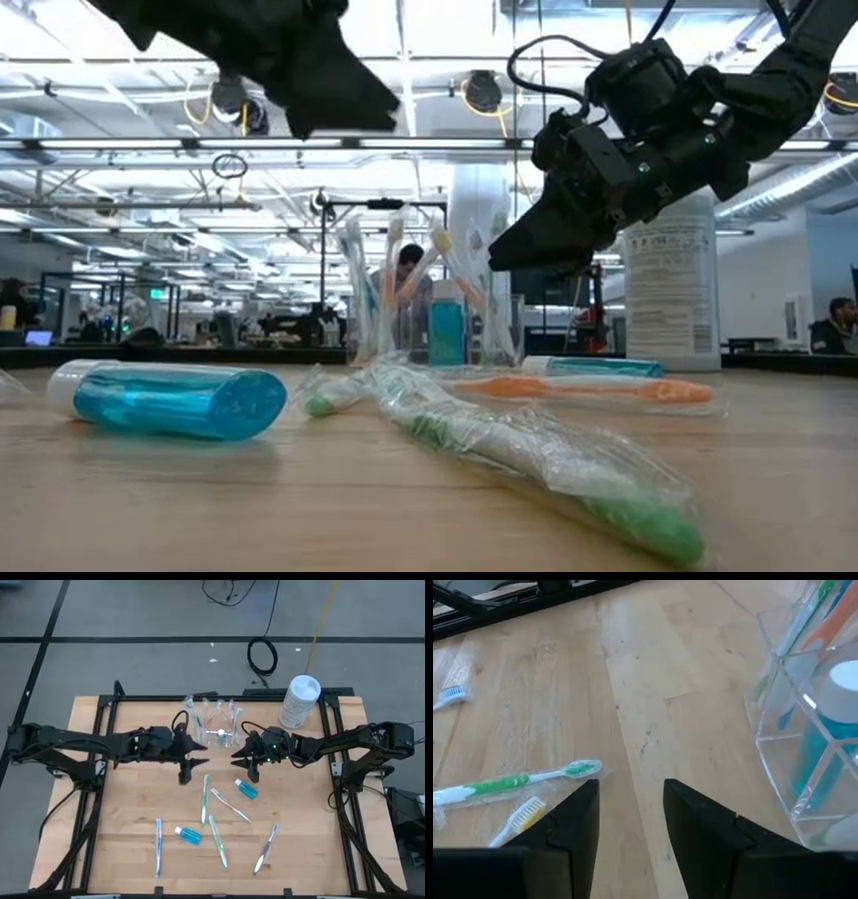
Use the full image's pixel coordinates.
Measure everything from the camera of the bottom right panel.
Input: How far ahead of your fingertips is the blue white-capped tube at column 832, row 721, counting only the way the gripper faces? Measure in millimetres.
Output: 41 mm
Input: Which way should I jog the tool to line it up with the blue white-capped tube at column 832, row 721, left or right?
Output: Right
